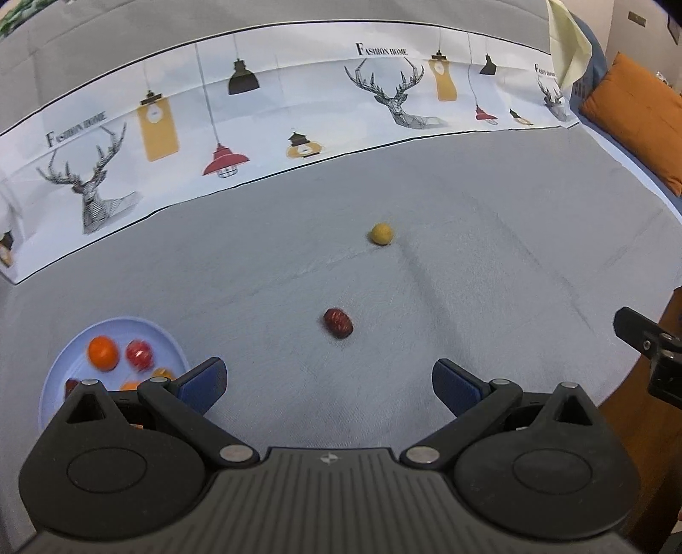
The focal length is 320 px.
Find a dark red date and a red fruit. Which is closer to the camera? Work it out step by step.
Dark red date: pixel (338, 322), depth ≈ 29.8 cm
Red fruit: pixel (139, 353), depth ≈ 26.1 cm
Comparison: 26.1 < 29.8
Closer to the camera: red fruit
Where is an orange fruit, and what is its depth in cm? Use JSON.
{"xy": [102, 352], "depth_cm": 25.7}
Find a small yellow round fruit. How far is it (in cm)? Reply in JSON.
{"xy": [381, 233], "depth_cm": 37.4}
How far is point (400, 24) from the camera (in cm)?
49.3
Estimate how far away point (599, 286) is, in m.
0.331
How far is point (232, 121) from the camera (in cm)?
49.0
